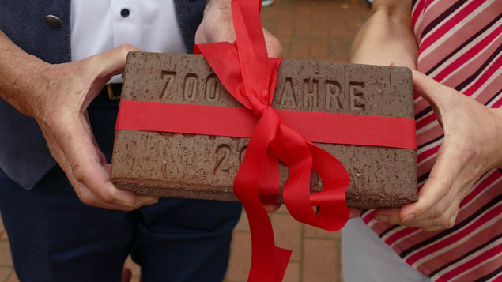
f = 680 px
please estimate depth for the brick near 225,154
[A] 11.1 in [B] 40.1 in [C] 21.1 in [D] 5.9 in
[C]
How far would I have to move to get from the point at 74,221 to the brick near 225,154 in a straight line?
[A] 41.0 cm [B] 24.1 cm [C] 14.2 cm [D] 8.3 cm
[B]
